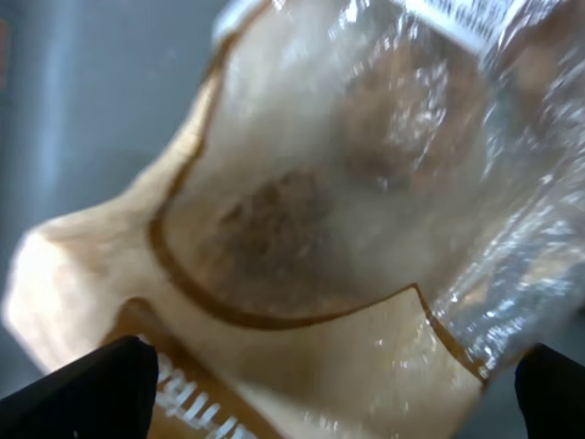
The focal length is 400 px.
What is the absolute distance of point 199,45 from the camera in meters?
0.157

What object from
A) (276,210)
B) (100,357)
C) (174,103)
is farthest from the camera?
(174,103)

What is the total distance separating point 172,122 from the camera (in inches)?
6.35

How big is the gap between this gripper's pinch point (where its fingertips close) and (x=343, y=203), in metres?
0.059

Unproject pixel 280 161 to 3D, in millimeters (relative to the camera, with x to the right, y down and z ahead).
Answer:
(-4, -20, 141)

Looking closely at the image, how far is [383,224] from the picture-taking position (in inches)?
5.23

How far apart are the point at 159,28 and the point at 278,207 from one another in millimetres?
89

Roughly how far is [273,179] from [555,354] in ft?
0.321

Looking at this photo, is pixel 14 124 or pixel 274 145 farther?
pixel 14 124

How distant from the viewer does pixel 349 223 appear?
136mm

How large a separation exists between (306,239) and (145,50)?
0.332 feet

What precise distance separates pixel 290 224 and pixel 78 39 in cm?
12.0

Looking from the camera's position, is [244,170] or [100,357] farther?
[244,170]

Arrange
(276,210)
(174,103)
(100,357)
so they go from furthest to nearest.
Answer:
(174,103) > (276,210) > (100,357)

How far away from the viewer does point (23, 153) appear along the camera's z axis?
0.172 meters

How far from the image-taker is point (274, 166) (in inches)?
5.55

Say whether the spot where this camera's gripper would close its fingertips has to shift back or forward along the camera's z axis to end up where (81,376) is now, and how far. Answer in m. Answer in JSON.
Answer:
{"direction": "back", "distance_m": 0.018}

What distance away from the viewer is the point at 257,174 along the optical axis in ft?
0.464

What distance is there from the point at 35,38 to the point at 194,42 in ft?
0.216

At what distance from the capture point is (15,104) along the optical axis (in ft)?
0.552

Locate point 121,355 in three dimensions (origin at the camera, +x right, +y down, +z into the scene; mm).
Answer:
(-37, 30, 89)

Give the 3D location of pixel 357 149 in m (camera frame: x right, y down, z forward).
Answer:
(0.023, -0.024, 0.135)

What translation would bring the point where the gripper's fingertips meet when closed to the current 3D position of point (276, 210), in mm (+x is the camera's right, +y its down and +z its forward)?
(-14, -37, 45)

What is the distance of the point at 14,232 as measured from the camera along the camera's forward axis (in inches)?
6.86

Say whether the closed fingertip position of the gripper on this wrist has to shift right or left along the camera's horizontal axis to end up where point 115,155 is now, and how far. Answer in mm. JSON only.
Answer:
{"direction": "left", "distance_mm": 80}

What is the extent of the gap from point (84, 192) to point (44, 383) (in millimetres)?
115

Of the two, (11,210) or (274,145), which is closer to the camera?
(274,145)
